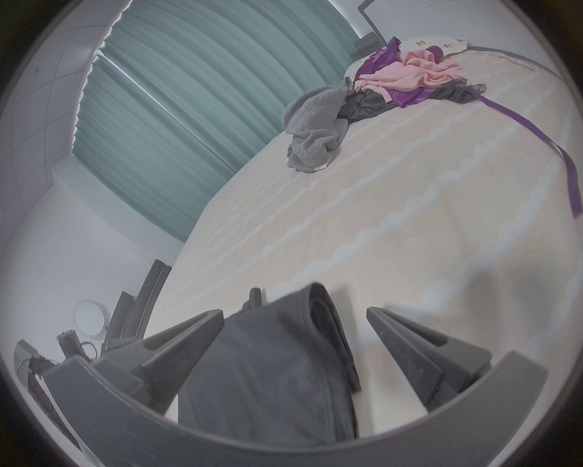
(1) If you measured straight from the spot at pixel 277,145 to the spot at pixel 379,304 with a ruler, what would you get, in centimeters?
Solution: around 84.8 centimeters
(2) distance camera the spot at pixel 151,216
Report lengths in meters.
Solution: around 1.879 meters
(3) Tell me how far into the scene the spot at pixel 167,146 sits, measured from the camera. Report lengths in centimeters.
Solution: around 127.9 centimeters
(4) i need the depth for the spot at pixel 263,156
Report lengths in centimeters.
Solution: around 85.9 centimeters
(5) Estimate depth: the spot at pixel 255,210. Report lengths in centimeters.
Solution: around 37.9 centimeters
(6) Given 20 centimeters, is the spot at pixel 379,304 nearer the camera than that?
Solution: yes
